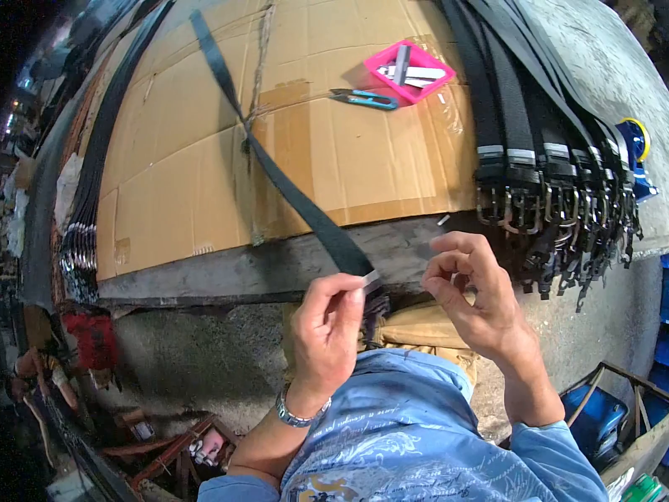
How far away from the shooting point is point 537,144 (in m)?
0.225

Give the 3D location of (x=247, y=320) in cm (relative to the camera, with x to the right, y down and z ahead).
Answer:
(-44.3, 34.1, 120.5)

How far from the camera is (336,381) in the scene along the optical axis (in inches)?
9.17

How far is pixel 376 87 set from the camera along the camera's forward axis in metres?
0.314

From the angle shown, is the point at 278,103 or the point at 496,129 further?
the point at 278,103

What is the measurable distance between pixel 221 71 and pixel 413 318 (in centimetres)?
62.2

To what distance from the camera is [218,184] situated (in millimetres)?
366

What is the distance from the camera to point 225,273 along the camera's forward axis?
14.38 inches

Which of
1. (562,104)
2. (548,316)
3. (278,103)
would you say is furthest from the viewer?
(548,316)

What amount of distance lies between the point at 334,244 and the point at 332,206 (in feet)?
0.246

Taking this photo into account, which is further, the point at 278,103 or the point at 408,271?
the point at 278,103

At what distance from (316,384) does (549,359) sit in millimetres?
1355

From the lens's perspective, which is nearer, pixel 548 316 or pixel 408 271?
pixel 408 271

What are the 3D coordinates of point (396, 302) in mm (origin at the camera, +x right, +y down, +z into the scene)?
(120, 101, 490)

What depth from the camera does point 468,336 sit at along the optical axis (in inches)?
7.51

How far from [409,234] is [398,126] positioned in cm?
14.8

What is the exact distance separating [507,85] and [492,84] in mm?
23

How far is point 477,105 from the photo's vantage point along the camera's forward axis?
11.03 inches

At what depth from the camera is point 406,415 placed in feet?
0.873

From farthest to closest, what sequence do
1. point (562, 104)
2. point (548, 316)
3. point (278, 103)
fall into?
1. point (548, 316)
2. point (278, 103)
3. point (562, 104)

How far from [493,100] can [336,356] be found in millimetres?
378

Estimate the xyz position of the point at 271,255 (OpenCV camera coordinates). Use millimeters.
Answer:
(-89, 5, 353)

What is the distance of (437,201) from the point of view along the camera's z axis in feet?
0.975
